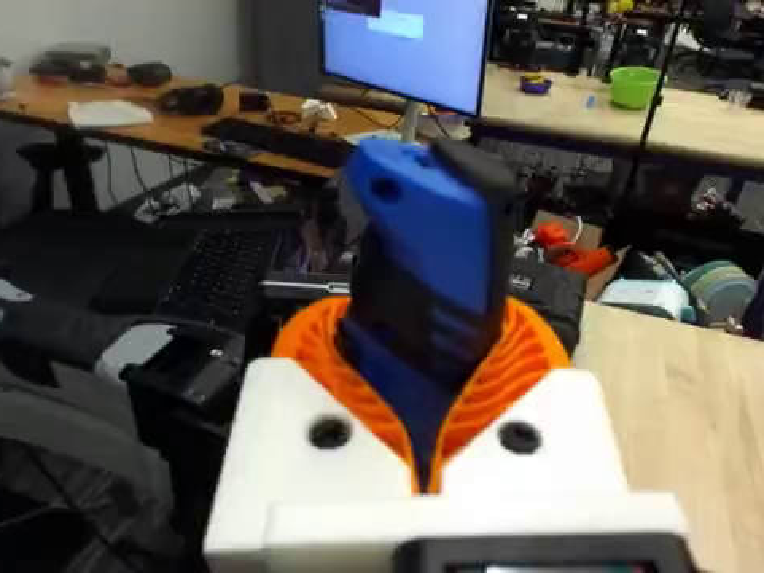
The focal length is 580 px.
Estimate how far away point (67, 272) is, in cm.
158.2
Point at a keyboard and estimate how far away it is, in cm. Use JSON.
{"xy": [322, 150], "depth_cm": 169.2}
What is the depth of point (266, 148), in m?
1.649
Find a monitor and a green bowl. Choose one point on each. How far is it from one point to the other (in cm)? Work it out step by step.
Monitor: at (403, 46), depth ≈ 160.0 cm
Green bowl: at (632, 80), depth ≈ 238.6 cm
Gap across the image ≈ 95.4 cm
Depth gap = 238.6 - 160.0 = 78.6 cm
Straight-line distance = √(gap across the image² + depth gap²) = √(95.4² + 78.6²) = 123.6 cm
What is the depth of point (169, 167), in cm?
321.2
